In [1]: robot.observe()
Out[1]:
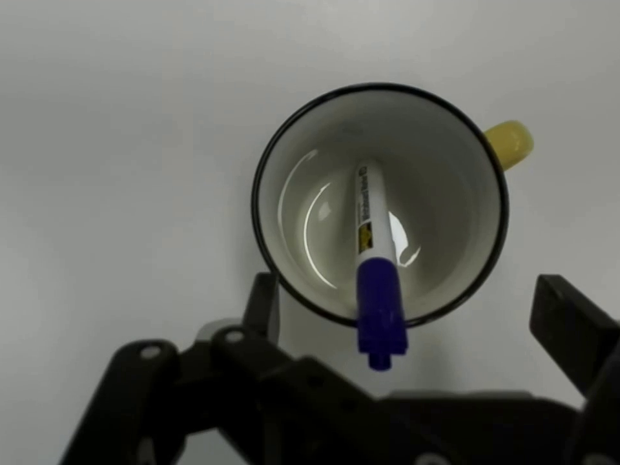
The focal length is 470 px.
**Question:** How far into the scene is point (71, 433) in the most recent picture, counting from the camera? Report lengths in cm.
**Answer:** 25.7 centimeters.

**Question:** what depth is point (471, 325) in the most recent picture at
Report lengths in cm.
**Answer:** I'd say 25.2 centimeters.

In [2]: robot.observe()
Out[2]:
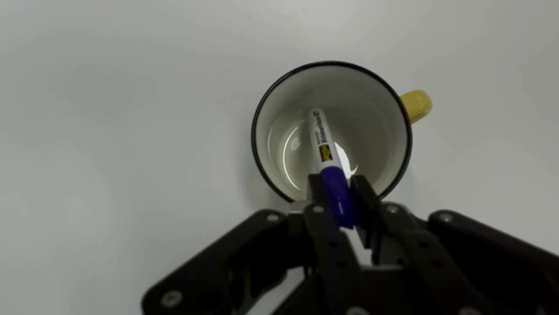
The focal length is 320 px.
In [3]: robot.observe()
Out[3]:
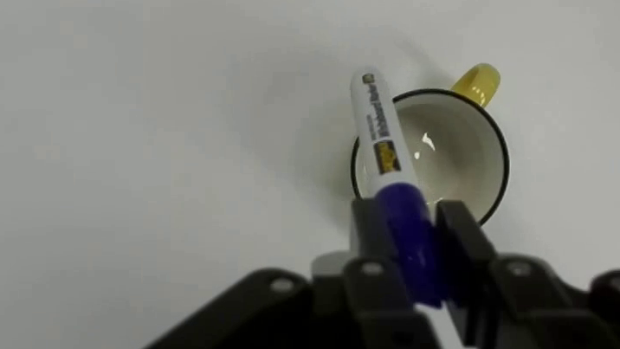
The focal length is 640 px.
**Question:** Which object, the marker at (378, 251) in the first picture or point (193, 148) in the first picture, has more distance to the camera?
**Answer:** Point (193, 148) in the first picture is further away.

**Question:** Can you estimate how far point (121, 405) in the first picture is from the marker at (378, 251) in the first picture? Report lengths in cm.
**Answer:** Somewhere around 10.4 centimeters.

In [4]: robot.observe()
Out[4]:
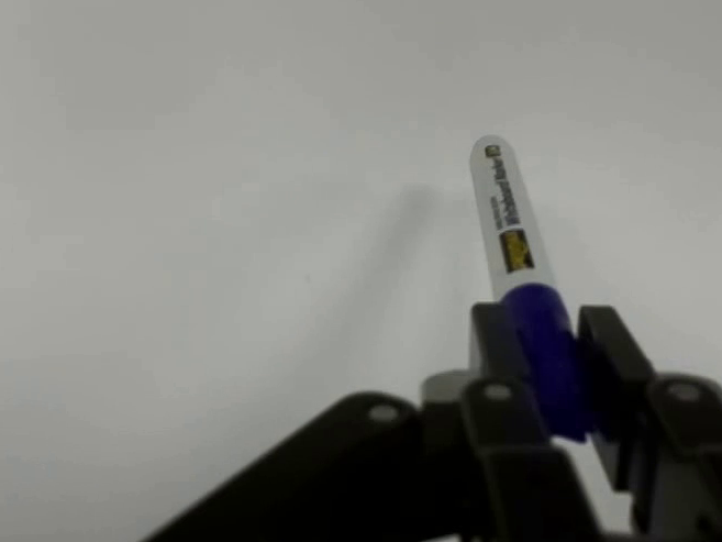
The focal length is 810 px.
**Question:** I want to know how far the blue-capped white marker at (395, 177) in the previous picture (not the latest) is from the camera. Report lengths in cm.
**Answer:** 18.6 centimeters, roughly.

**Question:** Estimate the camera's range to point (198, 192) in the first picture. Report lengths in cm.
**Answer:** It's roughly 27.3 centimeters from the lens.

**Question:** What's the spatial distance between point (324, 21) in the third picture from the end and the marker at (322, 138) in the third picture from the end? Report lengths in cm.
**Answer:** I'd say 15.2 centimeters.

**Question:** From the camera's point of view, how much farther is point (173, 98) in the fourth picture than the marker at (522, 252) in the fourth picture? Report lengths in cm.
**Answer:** Roughly 10.9 centimeters.

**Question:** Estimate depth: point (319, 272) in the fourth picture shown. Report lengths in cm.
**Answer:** I'd say 29.9 centimeters.

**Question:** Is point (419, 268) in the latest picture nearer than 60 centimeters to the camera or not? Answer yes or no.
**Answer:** Yes

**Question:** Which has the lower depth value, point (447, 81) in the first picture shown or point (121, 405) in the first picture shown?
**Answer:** Point (121, 405) in the first picture shown, by the look of it.

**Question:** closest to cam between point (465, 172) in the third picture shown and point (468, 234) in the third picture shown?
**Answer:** Should be point (468, 234) in the third picture shown.

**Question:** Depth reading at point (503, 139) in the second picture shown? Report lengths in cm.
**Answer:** I'd estimate 26.8 centimeters.

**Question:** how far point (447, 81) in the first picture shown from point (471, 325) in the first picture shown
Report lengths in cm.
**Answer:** Straight line: 13.9 centimeters.

